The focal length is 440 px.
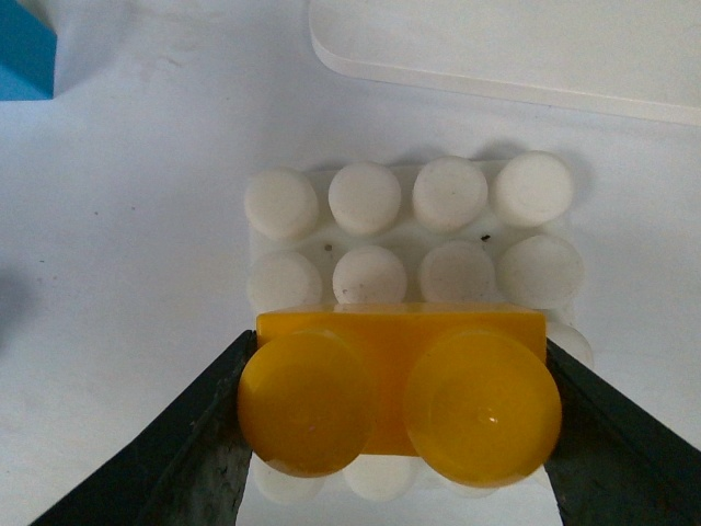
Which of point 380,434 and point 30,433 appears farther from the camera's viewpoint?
point 30,433

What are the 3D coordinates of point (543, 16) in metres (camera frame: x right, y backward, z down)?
(0.082, -0.183, -0.106)

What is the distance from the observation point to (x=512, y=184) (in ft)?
0.53

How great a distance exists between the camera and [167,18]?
19.9 centimetres

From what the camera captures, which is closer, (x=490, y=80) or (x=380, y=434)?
(x=380, y=434)

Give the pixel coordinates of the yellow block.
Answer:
[397,395]

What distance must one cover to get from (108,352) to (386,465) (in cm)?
11.9

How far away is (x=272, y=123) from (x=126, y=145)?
0.06 m

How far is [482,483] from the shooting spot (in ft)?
0.23

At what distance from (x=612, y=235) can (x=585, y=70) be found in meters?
0.07

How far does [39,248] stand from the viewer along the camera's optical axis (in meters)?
0.18

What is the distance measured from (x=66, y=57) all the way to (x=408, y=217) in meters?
0.17

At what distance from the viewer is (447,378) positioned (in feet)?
0.24

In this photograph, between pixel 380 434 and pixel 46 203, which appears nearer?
pixel 380 434

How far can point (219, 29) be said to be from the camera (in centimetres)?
19.8

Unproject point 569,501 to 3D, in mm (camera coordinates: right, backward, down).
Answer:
(41, -81, 43)

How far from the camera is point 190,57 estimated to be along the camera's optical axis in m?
0.20

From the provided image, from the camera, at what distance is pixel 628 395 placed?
0.566 ft
